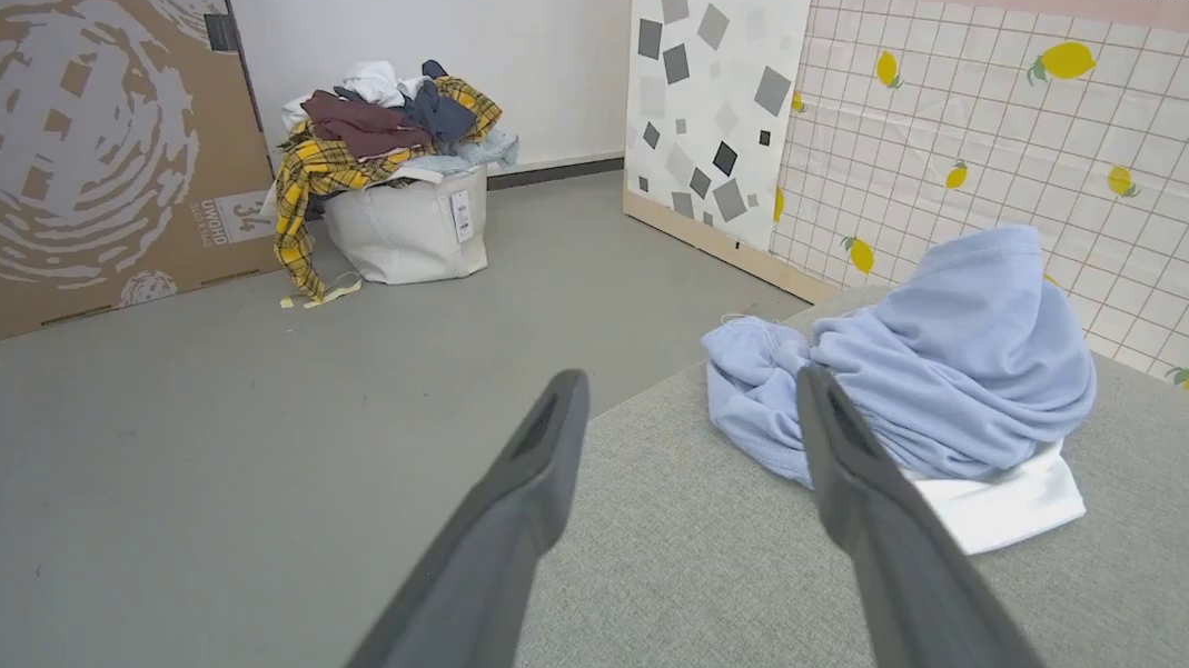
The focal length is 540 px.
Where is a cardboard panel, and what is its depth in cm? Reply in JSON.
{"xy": [96, 135], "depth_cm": 95.2}
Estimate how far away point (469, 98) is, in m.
1.14
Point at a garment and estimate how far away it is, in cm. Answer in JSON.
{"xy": [939, 356], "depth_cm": 31.9}
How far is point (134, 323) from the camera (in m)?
1.11
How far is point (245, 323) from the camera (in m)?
1.13
